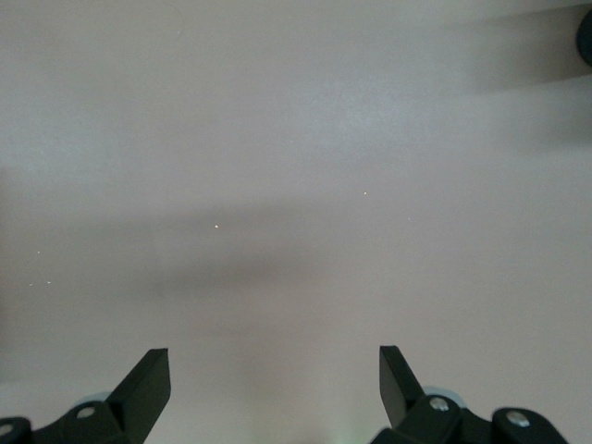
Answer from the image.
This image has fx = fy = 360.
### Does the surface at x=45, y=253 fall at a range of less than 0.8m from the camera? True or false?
True

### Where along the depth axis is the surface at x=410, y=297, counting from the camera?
0.59m

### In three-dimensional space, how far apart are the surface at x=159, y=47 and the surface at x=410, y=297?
0.56m

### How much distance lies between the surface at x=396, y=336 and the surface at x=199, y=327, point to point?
0.34m

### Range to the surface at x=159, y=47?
0.54m

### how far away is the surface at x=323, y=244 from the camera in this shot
0.58m

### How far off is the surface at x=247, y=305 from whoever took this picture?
0.61m

